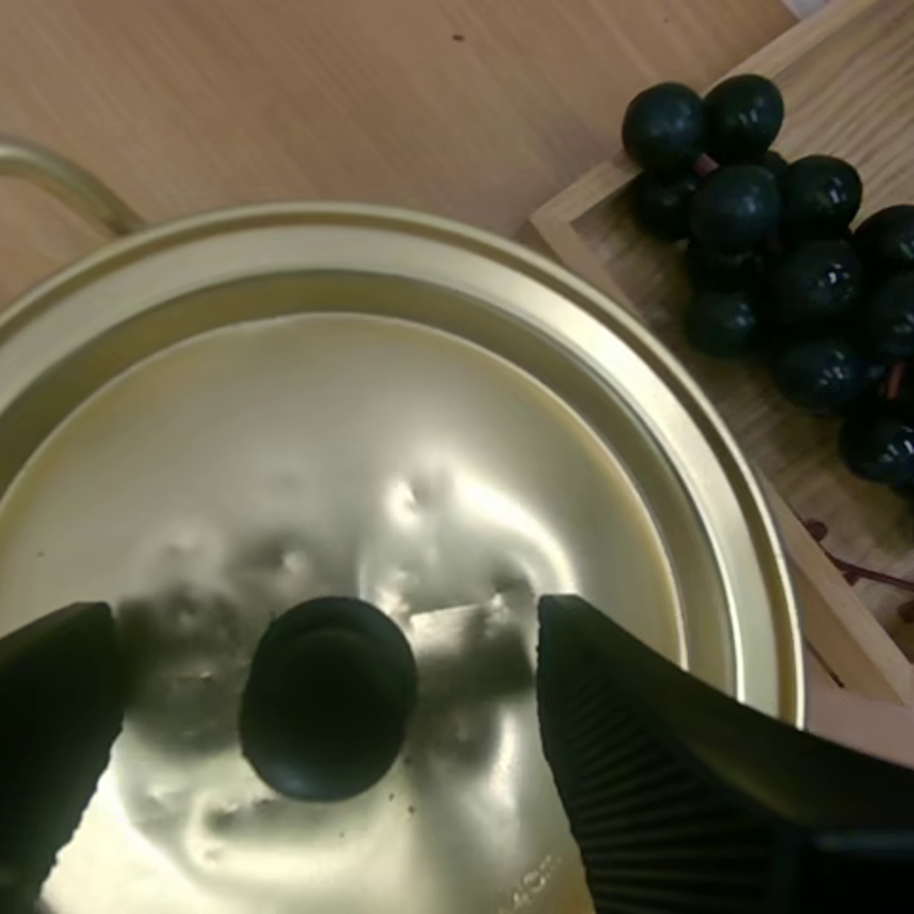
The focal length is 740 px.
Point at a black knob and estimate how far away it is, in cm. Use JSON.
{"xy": [328, 695], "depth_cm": 10.1}
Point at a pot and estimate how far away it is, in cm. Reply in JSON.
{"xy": [560, 448], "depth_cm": 14.0}
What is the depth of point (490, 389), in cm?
14.1
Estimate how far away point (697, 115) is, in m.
0.18
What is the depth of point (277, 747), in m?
0.10
